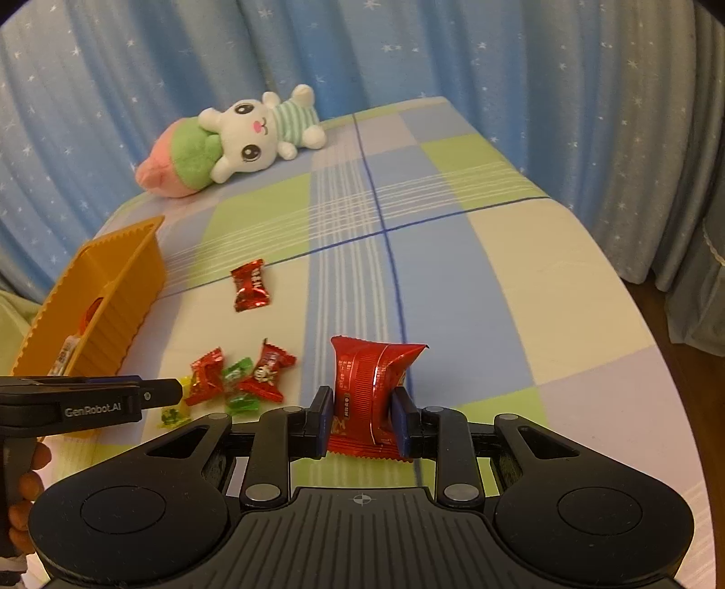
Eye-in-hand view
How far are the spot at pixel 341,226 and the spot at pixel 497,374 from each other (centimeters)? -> 20.5 centimeters
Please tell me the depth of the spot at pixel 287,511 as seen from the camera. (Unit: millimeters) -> 52 millimeters
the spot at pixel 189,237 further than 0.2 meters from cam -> yes
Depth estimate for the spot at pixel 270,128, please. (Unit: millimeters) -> 439 millimeters
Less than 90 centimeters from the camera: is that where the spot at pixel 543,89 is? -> yes
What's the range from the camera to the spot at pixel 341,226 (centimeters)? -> 32.1 centimeters
